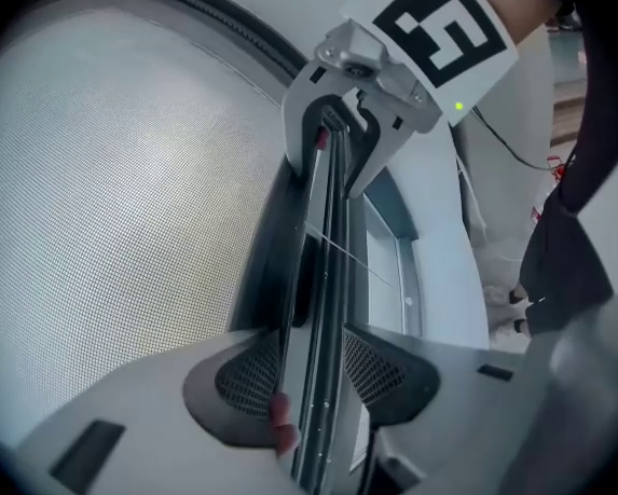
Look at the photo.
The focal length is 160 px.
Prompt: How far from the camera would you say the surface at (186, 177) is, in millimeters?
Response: 151 mm

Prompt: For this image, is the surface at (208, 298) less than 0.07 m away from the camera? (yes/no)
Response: no

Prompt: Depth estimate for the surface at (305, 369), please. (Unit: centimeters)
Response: 15.1 cm

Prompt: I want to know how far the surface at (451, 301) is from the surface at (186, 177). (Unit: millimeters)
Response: 938 mm

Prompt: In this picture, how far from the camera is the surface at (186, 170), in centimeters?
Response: 15.1 cm

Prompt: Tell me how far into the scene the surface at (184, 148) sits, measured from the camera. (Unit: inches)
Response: 6.0 in

